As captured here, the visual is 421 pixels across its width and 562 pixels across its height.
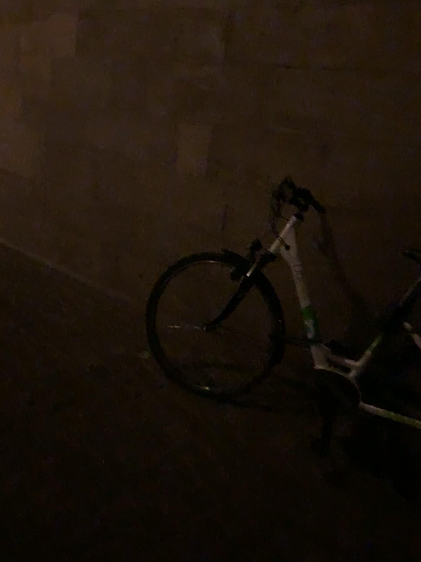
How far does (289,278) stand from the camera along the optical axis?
2.50m

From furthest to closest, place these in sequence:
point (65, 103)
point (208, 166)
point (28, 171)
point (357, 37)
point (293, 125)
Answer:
point (28, 171) > point (65, 103) > point (208, 166) > point (293, 125) > point (357, 37)

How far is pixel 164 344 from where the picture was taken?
2742 mm

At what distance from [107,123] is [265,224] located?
133cm

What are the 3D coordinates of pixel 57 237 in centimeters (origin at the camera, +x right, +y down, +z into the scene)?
(-117, -29, 356)

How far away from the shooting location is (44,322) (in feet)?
9.09

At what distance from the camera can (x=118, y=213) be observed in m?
3.12

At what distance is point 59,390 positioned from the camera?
218 centimetres

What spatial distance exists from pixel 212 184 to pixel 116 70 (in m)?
1.03

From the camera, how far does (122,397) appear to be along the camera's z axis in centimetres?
220

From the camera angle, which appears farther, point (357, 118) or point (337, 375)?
point (357, 118)

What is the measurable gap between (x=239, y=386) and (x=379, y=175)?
121 cm

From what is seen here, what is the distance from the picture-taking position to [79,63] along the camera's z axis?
3119 mm

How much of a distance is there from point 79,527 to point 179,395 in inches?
32.6

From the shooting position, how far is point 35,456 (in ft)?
5.84

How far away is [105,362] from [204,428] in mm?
700

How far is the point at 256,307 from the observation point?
263 cm

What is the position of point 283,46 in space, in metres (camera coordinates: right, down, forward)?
(0.36, -1.11, 2.27)

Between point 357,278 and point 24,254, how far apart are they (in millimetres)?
2742

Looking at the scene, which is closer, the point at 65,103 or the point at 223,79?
the point at 223,79

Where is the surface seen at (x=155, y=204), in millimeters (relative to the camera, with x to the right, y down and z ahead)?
(-337, -441, 2910)

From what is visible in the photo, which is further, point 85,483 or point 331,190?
point 331,190

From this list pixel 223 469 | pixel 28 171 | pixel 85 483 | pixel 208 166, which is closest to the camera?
pixel 85 483
